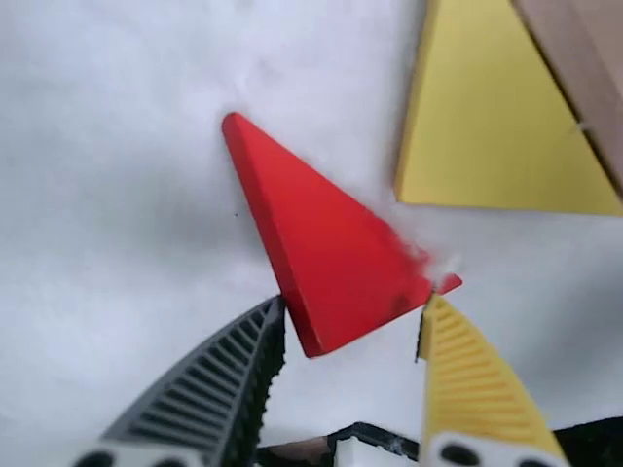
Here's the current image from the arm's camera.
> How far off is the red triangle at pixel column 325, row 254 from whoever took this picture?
12.0 cm
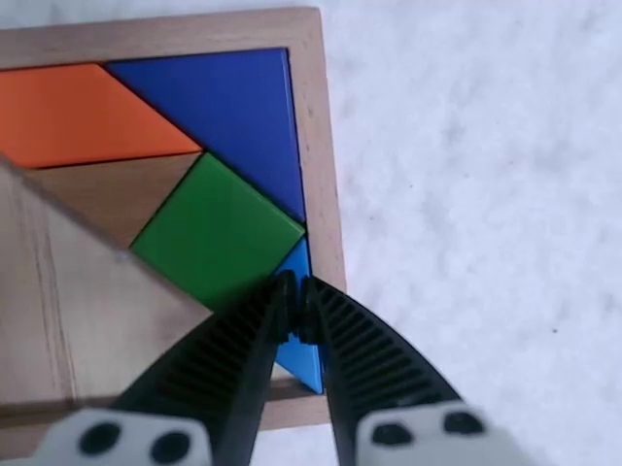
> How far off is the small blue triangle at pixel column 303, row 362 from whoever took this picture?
13.7 cm
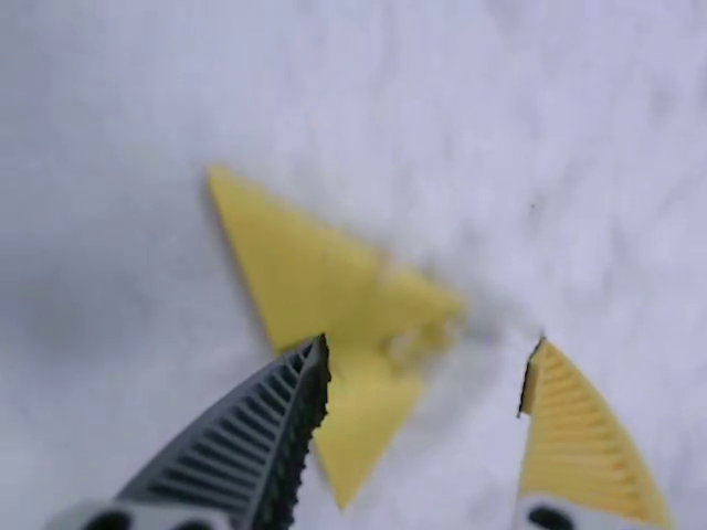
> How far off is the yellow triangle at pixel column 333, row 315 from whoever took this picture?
12.3 cm
